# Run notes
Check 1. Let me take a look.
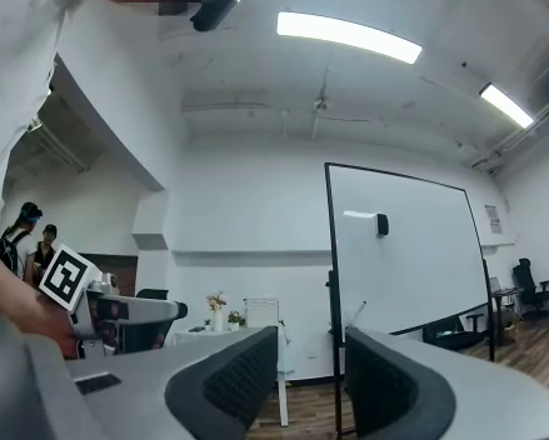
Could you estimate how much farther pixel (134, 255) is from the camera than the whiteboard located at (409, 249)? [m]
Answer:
1.26
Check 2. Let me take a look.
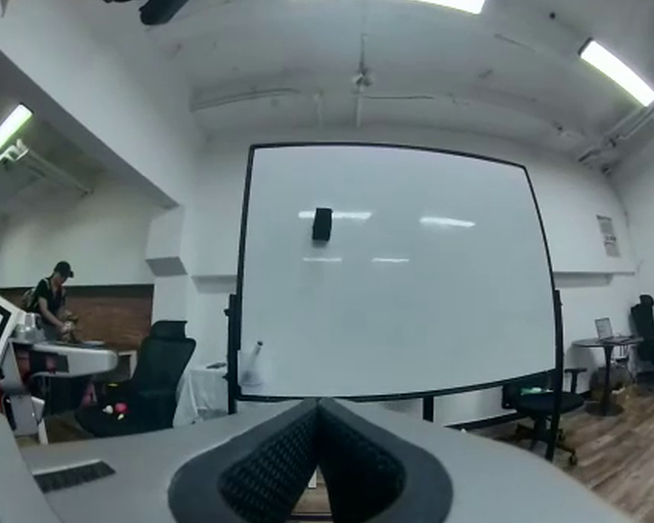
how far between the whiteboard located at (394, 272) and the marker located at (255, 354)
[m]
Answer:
0.51
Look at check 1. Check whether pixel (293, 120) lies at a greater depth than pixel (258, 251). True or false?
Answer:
True.
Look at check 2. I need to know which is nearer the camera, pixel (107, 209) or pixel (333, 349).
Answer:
pixel (333, 349)
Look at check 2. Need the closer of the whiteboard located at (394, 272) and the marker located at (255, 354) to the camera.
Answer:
marker
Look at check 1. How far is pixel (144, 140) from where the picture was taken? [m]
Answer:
1.71
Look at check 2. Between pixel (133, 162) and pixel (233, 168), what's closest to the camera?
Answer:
pixel (133, 162)
